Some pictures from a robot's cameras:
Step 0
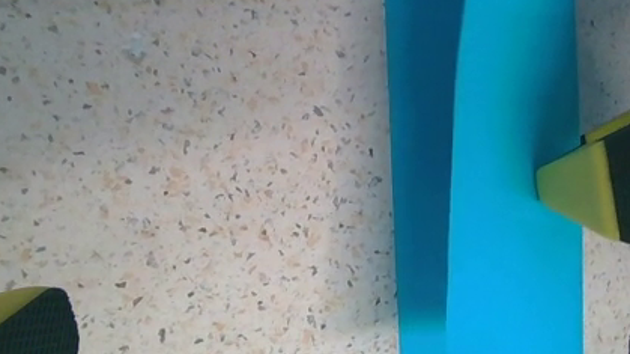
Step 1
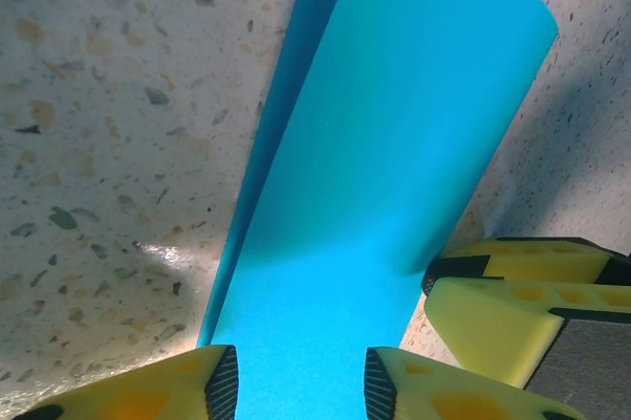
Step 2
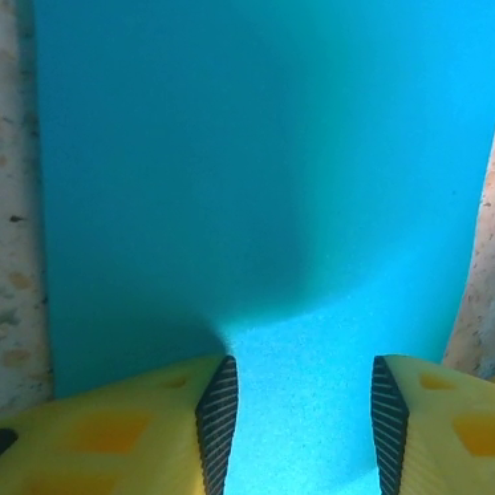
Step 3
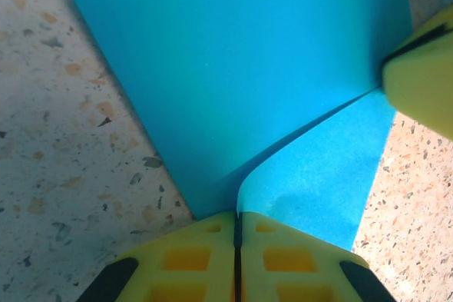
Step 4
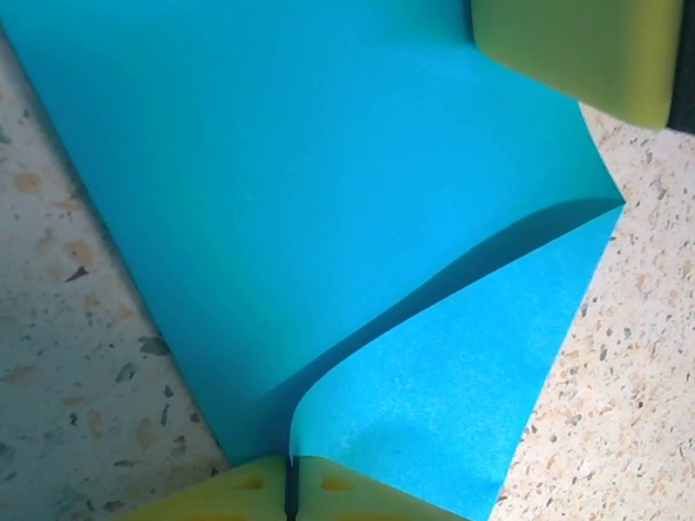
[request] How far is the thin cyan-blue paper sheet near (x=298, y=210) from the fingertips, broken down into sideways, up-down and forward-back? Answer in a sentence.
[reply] Reaching the thin cyan-blue paper sheet near (x=298, y=210) means the fingers travel 0.1 cm right, 4.8 cm up and 1.4 cm forward.
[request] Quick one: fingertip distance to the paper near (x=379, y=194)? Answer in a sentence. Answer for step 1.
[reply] From the fingertips, the distance to the paper near (x=379, y=194) comes to 5.2 cm.
